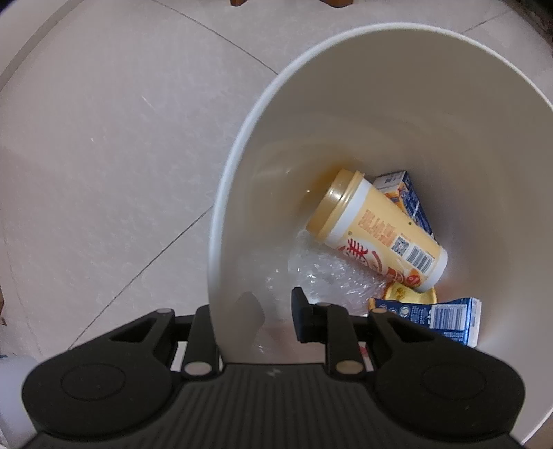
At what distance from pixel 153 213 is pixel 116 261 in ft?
0.36

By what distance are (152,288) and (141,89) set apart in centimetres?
42.3

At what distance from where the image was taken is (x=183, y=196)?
39.4cm

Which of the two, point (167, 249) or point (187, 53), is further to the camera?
point (187, 53)

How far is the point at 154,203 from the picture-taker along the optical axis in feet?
1.31

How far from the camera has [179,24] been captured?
18.91 inches

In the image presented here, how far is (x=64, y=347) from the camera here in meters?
0.38

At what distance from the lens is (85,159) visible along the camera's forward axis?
1.438ft

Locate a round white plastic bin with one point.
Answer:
(238, 145)

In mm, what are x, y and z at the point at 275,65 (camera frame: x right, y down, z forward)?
(5, -324, 421)

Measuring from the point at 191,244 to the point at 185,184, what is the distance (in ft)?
0.33

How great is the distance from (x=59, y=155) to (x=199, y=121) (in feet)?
1.31

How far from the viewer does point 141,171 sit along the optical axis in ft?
1.35

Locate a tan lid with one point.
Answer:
[335,202]

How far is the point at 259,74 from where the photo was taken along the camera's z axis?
16.62 inches

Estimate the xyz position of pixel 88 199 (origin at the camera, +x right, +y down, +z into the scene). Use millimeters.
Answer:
(-369, -70, 419)

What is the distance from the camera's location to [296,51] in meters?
0.42

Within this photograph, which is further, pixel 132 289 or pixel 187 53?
pixel 187 53
